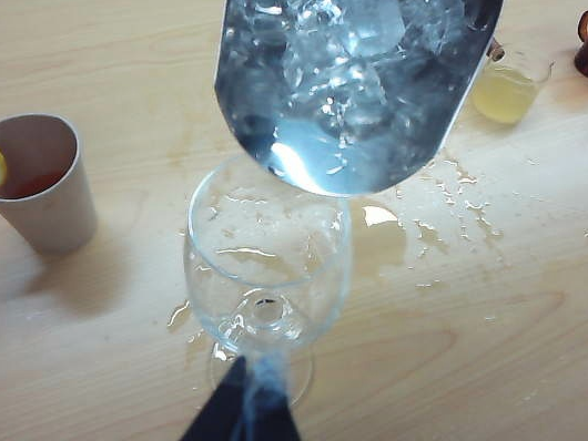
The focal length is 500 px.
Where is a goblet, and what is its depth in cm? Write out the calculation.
Location: (270, 264)
Edges: (185, 256), (343, 299)
Size in the image = √((343 − 185)² + (299 − 256)²) = 164 px
Actual size ≈ 13.1 cm
Depth = focal length × actual size ÷ size in the image = 500 × 13.1 ÷ 164 = 39.9 cm
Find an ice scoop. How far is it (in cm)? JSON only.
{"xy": [257, 85], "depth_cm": 20.6}
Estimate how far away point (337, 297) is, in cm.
39.4
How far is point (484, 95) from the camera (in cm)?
52.1
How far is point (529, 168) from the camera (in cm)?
48.9
